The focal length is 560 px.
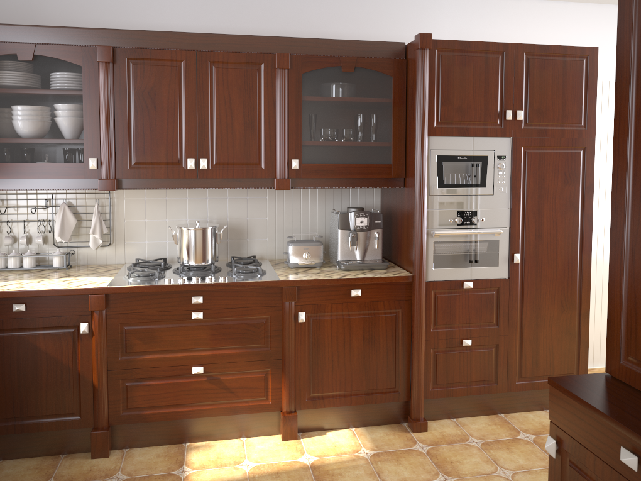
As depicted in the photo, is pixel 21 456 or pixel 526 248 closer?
pixel 21 456

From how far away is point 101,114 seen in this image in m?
2.62

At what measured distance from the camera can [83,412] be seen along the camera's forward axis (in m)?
2.70

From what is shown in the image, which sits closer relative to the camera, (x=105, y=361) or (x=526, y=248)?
(x=105, y=361)

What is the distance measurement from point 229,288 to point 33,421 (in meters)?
1.08

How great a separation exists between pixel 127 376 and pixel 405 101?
6.45 feet

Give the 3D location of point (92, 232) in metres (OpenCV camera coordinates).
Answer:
(-1.25, -0.04, 3.04)

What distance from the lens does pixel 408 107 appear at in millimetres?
2902

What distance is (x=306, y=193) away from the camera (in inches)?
132

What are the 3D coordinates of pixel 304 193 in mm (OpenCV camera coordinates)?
(-97, -285, 3343)

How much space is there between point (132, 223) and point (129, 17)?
3.80 feet

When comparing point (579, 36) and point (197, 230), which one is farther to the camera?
point (579, 36)

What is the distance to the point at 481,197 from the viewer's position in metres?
2.96

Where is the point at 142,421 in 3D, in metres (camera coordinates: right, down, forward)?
(-0.86, 0.87, 2.76)

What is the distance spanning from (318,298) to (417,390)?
0.71 meters

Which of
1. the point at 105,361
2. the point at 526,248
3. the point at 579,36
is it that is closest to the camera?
the point at 105,361

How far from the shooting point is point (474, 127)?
114 inches

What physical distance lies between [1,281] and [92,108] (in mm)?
945

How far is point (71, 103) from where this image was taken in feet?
8.54

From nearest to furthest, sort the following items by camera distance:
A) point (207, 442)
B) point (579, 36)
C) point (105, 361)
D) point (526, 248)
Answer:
point (105, 361)
point (207, 442)
point (526, 248)
point (579, 36)

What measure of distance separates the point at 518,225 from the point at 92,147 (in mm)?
2235

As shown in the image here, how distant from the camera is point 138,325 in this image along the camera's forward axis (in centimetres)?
270

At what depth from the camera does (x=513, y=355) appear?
3112 mm
